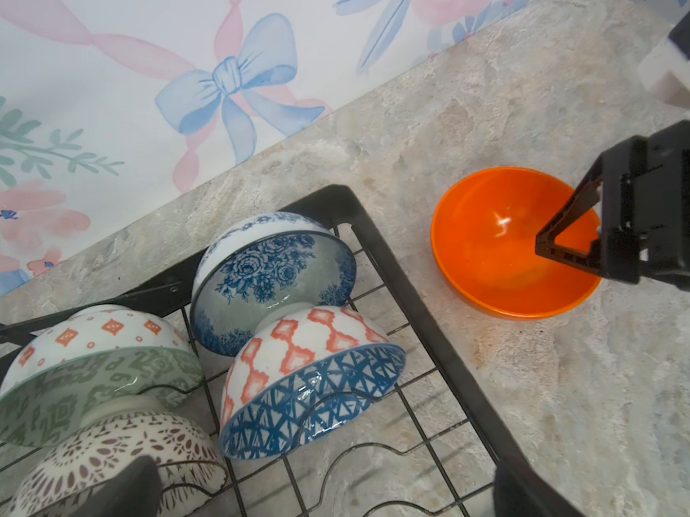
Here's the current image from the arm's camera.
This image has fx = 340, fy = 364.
Which way does the brown-patterned bowl at 130,429 travel if it's shoved inward, toward the photo's middle, right or left? Answer: right
Sharing only one half of the picture, left or right, which half would mostly leave out the brown-patterned bowl at 130,429? Answer: right
